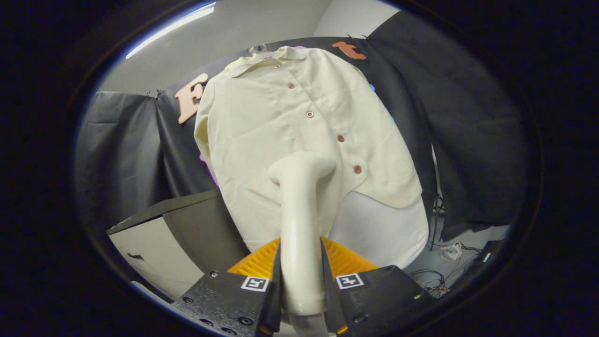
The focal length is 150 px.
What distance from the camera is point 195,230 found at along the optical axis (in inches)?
6.45

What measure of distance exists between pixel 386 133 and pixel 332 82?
0.189 metres

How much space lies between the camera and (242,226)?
26.7cm

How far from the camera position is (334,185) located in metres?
0.272

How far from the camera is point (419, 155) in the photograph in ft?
2.137

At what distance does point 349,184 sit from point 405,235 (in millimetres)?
199

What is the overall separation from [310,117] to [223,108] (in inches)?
7.95

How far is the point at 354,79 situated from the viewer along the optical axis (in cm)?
30.5

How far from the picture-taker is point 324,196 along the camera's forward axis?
26.8cm

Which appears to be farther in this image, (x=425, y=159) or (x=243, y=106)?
(x=425, y=159)

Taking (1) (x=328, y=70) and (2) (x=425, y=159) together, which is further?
(2) (x=425, y=159)

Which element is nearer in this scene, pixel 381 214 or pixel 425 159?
pixel 381 214

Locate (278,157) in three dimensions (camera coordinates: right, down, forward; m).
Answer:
(-0.045, -0.037, 0.278)

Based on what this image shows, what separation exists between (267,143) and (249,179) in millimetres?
84

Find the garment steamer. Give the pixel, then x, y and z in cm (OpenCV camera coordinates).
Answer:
(300,206), at (-0.2, 3.4, 14.2)

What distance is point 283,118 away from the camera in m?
0.287

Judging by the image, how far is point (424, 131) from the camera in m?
0.643

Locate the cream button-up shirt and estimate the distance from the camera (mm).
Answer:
[281,121], 286 mm

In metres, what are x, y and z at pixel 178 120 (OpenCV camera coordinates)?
(-0.716, -0.354, 0.610)
